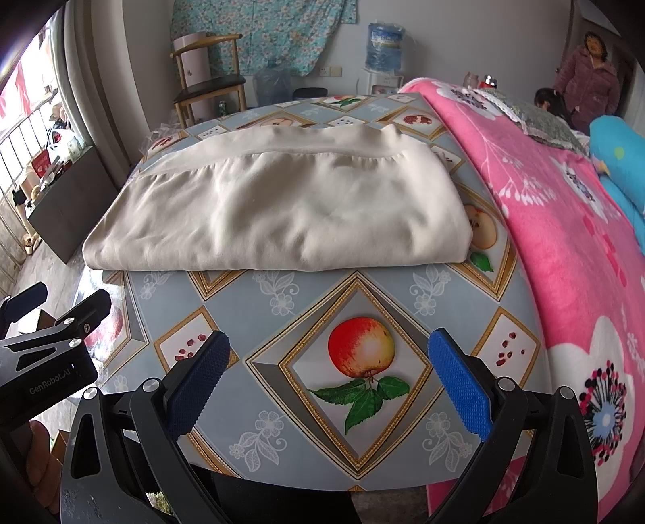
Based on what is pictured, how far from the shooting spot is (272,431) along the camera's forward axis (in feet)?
0.454

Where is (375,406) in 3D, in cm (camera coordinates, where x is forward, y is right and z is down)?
(15.0, 3.3, 9.9)

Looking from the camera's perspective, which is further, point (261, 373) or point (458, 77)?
point (458, 77)

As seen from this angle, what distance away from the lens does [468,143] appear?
0.359 metres

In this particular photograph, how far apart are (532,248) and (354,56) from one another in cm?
167.9

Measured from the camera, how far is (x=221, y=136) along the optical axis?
0.346 metres

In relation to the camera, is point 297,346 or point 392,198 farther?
point 392,198

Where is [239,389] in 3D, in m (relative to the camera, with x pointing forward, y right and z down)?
(0.156, -0.065, 0.091)

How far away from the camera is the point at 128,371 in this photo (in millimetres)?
153

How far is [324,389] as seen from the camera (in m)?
0.159

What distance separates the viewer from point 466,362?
76mm

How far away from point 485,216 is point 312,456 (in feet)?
0.949

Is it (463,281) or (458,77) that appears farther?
(458,77)

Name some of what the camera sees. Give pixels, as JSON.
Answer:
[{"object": "pink floral blanket", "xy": [564, 242]}]

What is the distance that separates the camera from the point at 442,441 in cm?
13.1

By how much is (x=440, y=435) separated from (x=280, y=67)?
176.3 cm

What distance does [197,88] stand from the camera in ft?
2.949

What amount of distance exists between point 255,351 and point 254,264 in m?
0.076
